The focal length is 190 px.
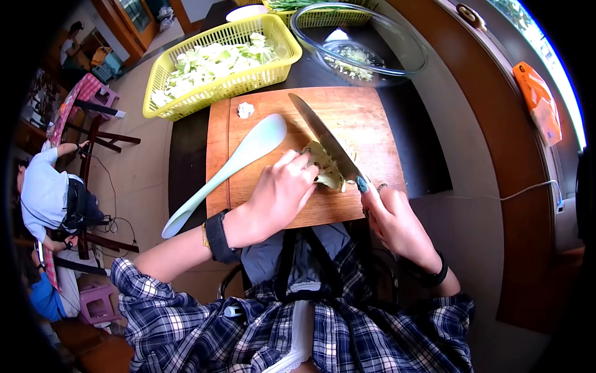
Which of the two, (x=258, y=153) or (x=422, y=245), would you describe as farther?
(x=258, y=153)

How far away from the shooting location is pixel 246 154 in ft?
0.982

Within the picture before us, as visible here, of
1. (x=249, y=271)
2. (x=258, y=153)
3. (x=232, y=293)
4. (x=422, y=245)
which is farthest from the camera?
(x=232, y=293)

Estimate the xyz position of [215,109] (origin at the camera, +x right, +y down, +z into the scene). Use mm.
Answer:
(-166, -168, 324)

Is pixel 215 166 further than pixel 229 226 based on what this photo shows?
Yes

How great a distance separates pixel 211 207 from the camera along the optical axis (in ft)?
0.954

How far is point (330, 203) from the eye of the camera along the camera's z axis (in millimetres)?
296

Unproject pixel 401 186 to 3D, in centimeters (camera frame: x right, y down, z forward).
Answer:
(18.0, -1.4, 30.3)

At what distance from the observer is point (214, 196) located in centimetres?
29.5

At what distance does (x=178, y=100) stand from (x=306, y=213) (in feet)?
1.005

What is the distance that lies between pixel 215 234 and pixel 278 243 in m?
0.358

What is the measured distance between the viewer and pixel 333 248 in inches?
21.44

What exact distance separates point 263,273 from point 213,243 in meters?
0.381

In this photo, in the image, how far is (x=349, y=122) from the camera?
0.324 m

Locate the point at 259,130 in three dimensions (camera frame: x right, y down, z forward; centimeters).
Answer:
(-6.8, -11.1, 30.8)

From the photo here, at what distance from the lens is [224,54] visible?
318 millimetres

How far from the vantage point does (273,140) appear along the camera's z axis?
12.13 inches

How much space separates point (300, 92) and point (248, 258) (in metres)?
0.475

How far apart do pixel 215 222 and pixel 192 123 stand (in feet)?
0.973

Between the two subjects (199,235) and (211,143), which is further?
(211,143)

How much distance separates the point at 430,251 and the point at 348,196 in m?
0.154

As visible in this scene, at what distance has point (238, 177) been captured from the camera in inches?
11.83

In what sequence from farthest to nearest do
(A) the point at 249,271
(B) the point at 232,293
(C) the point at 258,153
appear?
(B) the point at 232,293 → (A) the point at 249,271 → (C) the point at 258,153
